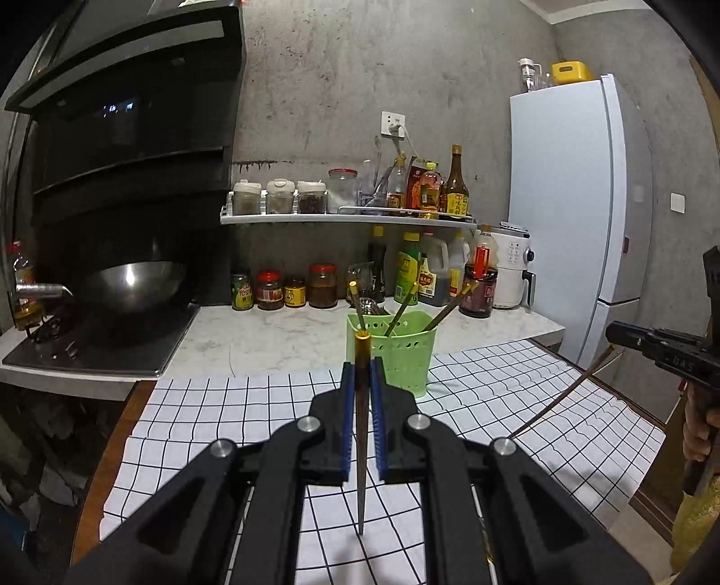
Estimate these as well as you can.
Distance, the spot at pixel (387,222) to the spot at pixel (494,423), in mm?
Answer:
604 millimeters
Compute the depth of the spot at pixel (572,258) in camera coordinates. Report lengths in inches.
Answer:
29.8 inches
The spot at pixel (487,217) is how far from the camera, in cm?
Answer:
103.4 centimeters
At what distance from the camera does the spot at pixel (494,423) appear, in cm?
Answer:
39.1 centimeters
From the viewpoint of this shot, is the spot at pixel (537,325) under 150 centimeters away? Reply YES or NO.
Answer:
YES
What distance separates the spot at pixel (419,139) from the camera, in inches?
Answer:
33.4 inches
